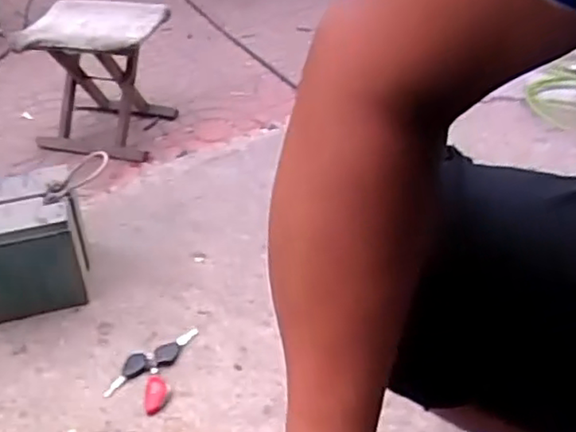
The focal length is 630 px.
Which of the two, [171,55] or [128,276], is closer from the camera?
[128,276]

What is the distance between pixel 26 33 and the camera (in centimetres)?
118.1

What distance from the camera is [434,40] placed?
0.868ft

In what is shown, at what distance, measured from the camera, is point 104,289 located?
3.272ft

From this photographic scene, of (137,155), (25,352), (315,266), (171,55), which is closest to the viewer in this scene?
(315,266)

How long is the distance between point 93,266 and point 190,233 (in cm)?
17.6

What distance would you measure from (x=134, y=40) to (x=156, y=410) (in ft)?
2.335

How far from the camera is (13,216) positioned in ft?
2.837

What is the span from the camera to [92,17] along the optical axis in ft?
4.121

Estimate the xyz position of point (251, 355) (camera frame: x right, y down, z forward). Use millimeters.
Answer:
(-53, 194, 900)

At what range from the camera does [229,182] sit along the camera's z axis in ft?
4.020

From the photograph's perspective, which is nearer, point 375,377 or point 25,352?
point 375,377

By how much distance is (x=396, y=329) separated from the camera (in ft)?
1.135

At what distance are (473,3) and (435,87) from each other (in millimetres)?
37

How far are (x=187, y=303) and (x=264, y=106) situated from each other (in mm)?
702

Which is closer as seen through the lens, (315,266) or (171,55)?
(315,266)

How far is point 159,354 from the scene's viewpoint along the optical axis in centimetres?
88.8

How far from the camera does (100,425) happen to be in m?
0.813

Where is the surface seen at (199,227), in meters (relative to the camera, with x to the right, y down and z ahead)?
(-0.160, 0.019, 1.114)

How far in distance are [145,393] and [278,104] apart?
879 mm

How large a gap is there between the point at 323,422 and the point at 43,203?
2.214 ft

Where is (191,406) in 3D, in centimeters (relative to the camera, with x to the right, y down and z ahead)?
(-12.9, 24.9, 83.6)

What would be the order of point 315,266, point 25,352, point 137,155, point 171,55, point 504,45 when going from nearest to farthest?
point 504,45 → point 315,266 → point 25,352 → point 137,155 → point 171,55
